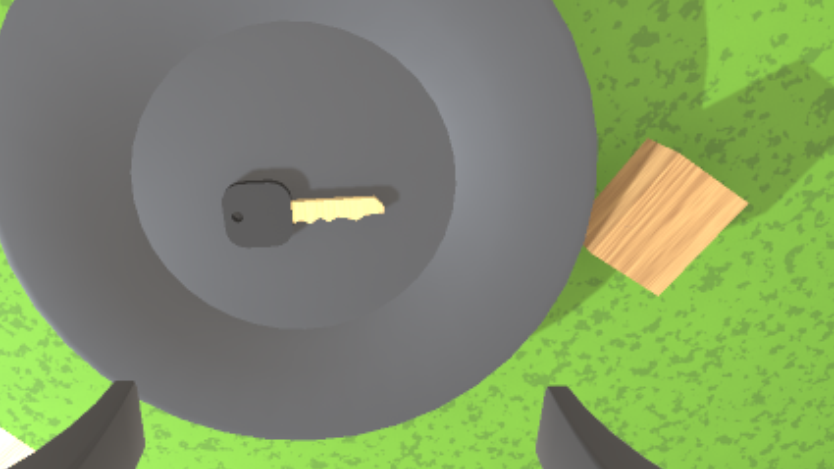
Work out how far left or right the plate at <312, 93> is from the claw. Left: 10mm
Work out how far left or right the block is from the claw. Right: 105mm
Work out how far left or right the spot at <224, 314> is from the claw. Left: 45mm
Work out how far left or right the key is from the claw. Left: 21mm
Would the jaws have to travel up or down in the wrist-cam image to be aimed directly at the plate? Up
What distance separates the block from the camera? About 187mm
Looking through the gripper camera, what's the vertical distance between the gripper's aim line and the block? Up: 12mm
